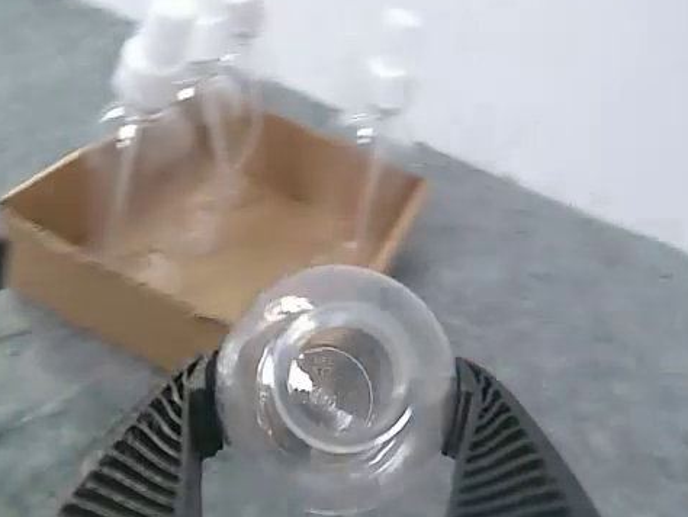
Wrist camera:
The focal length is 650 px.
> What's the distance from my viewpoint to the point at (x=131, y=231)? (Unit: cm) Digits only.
35.1
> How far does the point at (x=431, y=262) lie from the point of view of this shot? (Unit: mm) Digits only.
410
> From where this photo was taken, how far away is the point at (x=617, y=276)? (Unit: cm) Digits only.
44.2
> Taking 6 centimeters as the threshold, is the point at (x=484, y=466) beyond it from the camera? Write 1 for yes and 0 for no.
1
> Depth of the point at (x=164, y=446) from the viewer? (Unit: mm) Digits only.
99
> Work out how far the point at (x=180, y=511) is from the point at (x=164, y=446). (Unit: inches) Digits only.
0.5
